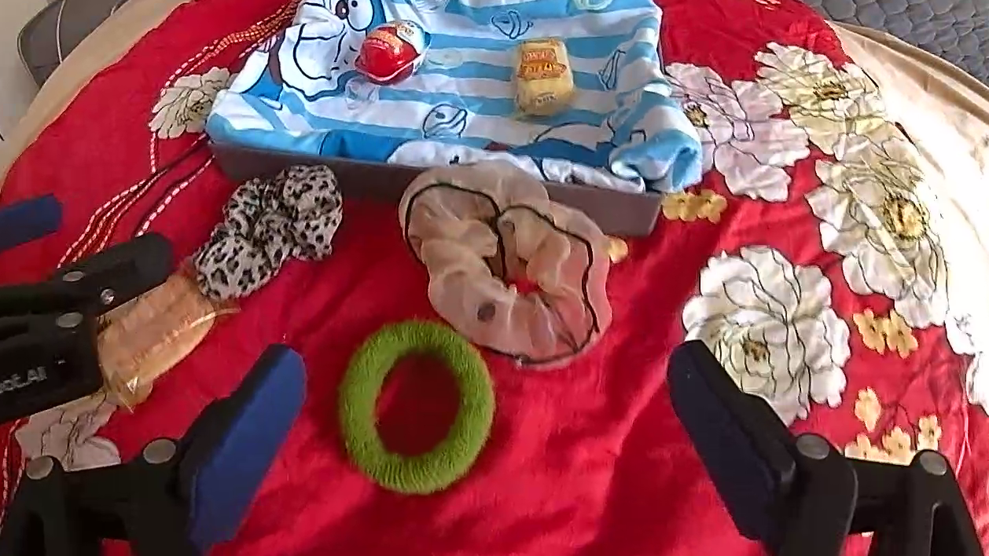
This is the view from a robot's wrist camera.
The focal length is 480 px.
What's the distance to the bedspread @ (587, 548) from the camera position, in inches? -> Somewhere near 6.6 in.
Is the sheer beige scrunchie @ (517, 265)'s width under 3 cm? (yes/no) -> no
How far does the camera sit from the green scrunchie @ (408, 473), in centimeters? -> The camera is 18.3 cm from the green scrunchie @ (408, 473).
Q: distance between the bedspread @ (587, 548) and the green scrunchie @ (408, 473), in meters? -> Looks like 0.085 m.
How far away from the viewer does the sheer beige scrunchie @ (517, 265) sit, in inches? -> Looks like 9.3 in.
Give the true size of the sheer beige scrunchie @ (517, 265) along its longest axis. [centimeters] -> My estimate is 11.3 cm.
